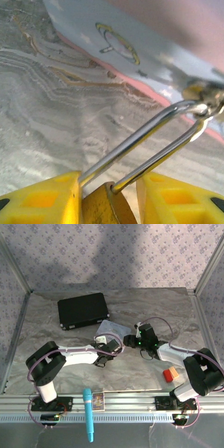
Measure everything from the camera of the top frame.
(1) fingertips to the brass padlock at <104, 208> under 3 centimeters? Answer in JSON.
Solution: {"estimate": true}
